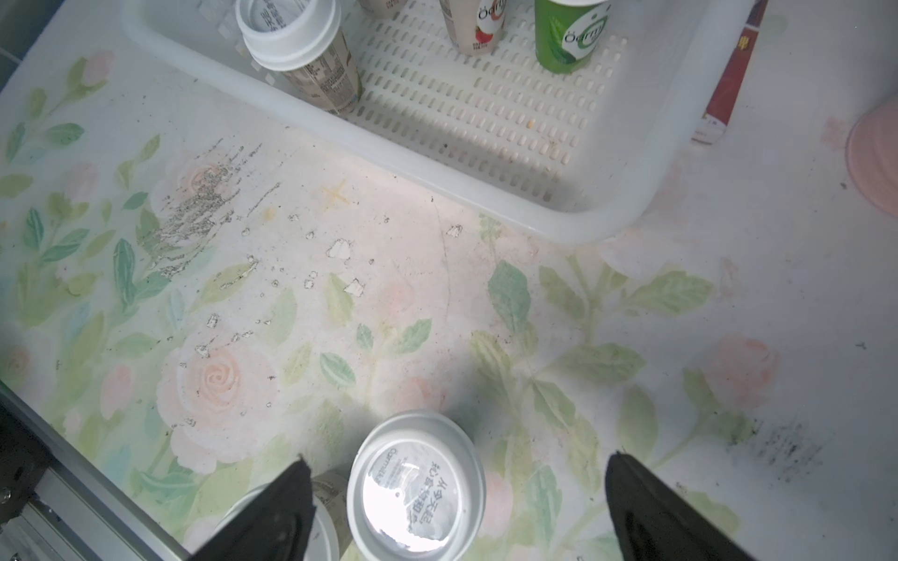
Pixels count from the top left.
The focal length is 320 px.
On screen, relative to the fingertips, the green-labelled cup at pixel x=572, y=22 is higher.
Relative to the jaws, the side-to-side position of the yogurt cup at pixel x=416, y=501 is 0.8 in to the left.
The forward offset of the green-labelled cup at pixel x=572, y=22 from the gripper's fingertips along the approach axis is 8.2 in.
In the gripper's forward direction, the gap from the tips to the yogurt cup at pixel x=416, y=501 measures 1.5 in.
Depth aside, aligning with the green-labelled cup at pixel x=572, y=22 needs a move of 3.1 in to the right and 5.7 in up.
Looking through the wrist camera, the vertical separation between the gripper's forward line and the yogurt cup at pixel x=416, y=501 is 3.0 in down.
